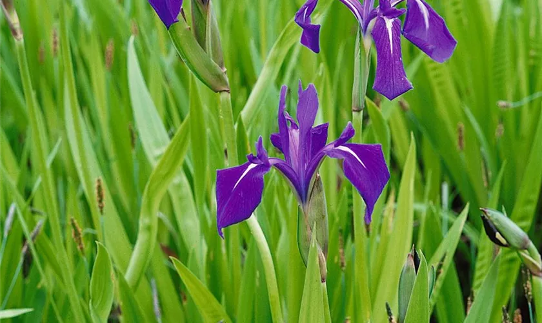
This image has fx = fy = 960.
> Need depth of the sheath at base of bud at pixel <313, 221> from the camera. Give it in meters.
0.598 meters from the camera.
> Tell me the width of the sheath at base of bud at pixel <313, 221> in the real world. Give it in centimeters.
Just about 1.8 centimeters.
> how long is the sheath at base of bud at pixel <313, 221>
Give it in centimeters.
Estimated 6.6 centimeters.
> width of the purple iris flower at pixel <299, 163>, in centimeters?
It measures about 10.0 centimeters.
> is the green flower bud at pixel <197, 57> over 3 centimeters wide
No.
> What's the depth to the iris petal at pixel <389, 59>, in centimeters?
The camera is 56.2 centimeters from the iris petal at pixel <389, 59>.
